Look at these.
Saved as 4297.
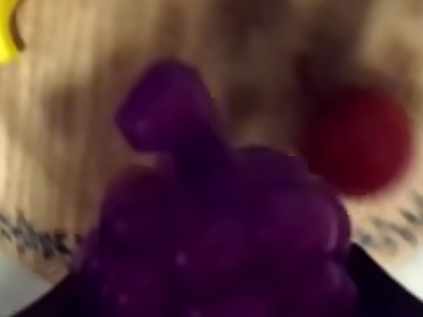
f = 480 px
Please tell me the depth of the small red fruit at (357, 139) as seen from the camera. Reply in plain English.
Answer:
Its depth is about 16.6 cm.
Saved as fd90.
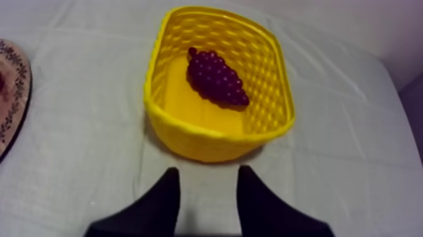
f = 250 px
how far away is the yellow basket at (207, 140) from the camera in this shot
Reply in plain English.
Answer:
Estimated at 24.0 cm.
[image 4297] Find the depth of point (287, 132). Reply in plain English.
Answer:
Around 20.0 cm.
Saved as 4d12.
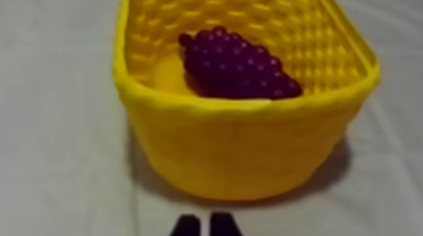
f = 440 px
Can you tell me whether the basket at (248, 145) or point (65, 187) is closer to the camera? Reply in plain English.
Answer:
It's the basket at (248, 145).
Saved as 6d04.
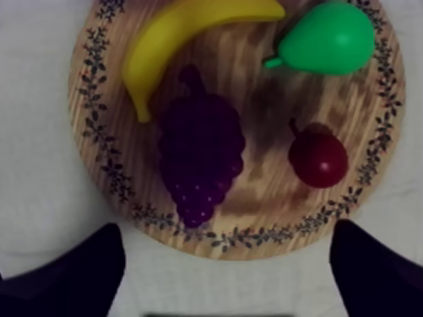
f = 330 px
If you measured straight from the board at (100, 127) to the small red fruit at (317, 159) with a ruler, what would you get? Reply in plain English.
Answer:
Estimated: 17.7 cm.
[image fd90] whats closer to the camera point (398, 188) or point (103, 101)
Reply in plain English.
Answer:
The nearer one is point (103, 101).
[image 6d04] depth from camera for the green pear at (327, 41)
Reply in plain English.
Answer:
Roughly 21.9 cm.
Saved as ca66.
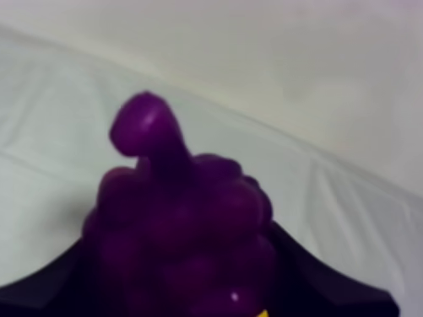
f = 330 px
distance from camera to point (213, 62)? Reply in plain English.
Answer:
Roughly 46.0 cm.
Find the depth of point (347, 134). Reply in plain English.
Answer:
About 50.1 cm.
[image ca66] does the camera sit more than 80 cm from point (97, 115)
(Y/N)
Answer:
N
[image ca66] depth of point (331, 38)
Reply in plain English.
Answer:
That's 39.1 cm.
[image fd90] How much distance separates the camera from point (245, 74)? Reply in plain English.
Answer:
That's 40.2 cm.
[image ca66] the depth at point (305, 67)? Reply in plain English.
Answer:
About 43.2 cm from the camera.
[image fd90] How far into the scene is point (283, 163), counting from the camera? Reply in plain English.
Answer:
I'd estimate 36.4 cm.
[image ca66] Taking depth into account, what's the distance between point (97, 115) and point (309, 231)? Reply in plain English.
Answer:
35.6 cm or so.
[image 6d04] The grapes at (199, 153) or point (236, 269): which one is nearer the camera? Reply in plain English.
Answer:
Going with the grapes at (199, 153).
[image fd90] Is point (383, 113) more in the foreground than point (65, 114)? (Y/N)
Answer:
N
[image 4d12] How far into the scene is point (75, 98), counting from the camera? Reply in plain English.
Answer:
I'd estimate 39.8 cm.
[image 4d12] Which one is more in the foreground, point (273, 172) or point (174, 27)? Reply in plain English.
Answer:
Point (273, 172) is closest.
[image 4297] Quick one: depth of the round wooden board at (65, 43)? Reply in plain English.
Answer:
I'd say 18.4 cm.
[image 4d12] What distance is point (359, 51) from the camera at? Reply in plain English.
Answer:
30.1 cm.
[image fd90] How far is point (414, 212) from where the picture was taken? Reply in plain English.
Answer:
39.2 cm or so.
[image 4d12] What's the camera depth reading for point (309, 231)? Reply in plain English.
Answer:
30.1 cm or so.
